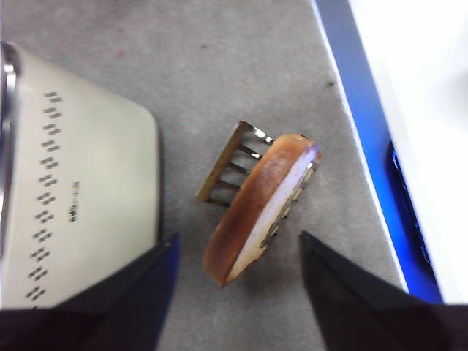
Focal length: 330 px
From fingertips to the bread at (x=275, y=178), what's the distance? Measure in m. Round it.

0.07 m

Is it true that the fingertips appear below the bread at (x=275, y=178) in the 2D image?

yes

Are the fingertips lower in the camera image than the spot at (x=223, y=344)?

no

